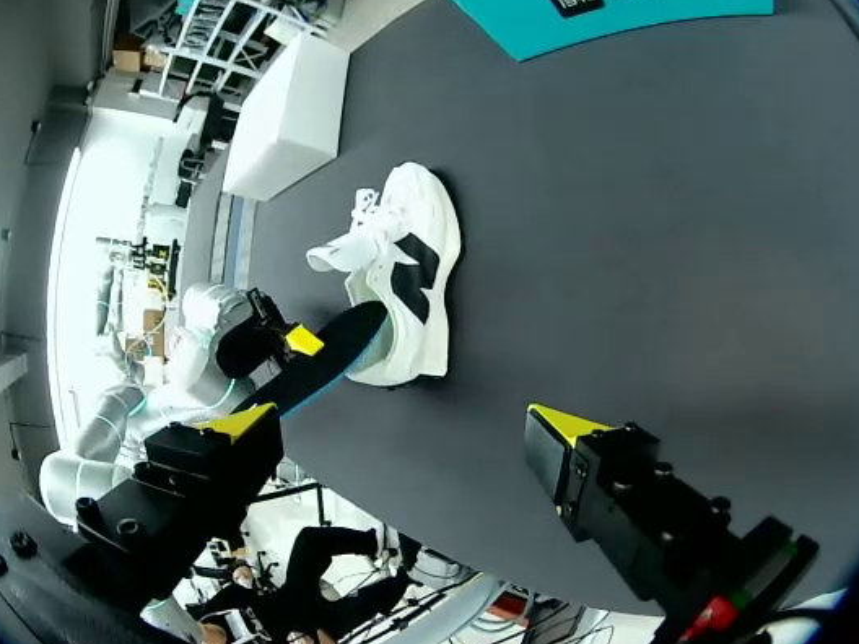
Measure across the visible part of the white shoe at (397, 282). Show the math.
Physical span ≈ 24.7 cm
Edges: (365, 191), (430, 375)
Span in pixels = sqrt((430 - 365)^2 + (375 - 191)^2) = 195 px
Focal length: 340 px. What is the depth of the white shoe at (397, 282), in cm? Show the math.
Distance from the camera = focal length * physical span / span in pixels = 340 * 24.7 / 195 = 43.1 cm
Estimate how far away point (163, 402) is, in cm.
41.4
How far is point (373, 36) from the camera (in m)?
0.628
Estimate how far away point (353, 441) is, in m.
0.550
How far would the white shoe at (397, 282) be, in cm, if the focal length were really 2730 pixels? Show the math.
Distance from the camera = focal length * physical span / span in pixels = 2730 * 24.7 / 195 = 345.8 cm
